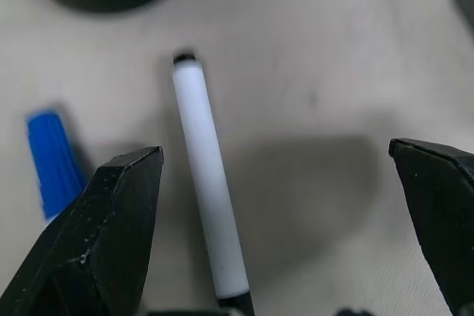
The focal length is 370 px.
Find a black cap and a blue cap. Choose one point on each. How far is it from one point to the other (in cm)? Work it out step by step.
Black cap: pixel (185, 58), depth ≈ 11.7 cm
Blue cap: pixel (52, 163), depth ≈ 10.6 cm
Gap across the image ≈ 4.9 cm
Depth gap = 11.7 - 10.6 = 1.1 cm
Distance = √(gap across the image² + depth gap²) = √(4.9² + 1.1²) = 5.0 cm
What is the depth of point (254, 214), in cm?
10.6
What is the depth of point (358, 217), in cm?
10.5
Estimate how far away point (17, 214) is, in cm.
10.9
